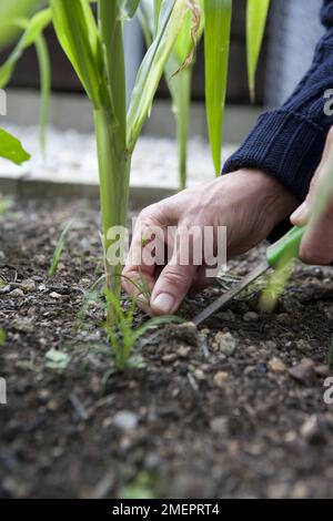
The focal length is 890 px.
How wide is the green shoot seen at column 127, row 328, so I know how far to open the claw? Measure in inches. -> about 2.3 inches
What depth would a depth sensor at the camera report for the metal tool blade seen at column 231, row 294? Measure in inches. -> about 31.7 inches
